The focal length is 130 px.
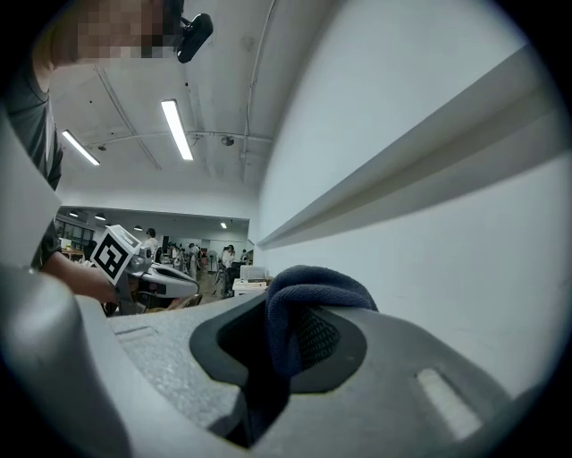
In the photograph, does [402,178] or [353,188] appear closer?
[402,178]

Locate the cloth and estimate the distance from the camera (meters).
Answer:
[282,320], 0.080 meters

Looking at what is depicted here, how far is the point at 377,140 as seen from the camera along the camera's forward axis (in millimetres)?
304

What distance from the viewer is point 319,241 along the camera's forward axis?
0.873 meters

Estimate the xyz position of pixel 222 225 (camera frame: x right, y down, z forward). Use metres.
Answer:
(-2.340, -0.016, 4.847)

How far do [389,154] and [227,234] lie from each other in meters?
5.197

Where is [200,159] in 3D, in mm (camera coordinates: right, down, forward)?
(-1930, -1546, 2657)

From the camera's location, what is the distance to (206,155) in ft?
7.944

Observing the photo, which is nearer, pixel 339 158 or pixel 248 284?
pixel 339 158

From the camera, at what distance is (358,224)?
1.854 ft

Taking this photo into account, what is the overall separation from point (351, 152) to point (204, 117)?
8.183 feet

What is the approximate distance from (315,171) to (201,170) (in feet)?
11.829

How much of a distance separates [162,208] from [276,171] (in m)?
3.170

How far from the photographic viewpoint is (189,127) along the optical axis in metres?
1.708

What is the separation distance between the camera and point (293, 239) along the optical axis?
4.357 ft

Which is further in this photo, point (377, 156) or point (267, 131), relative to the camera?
point (267, 131)

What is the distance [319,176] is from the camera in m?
0.620

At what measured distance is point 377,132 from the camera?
30.0cm
